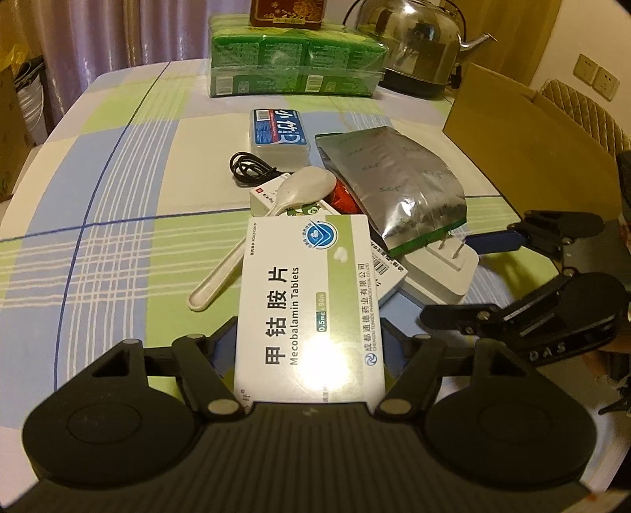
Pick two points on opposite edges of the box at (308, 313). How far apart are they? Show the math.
Actual size ~ 6.8 cm
Opposite edges: (239, 313), (378, 313)
Apparent size = 378 - 239 = 139 px
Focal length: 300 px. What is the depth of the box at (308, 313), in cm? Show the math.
Depth = focal length * actual size / apparent size = 300 * 6.8 / 139 = 14.7 cm
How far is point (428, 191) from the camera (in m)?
0.203
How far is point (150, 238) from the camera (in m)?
0.207
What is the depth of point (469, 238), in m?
0.229
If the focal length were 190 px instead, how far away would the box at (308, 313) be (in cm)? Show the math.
Depth = focal length * actual size / apparent size = 190 * 6.8 / 139 = 9.3 cm
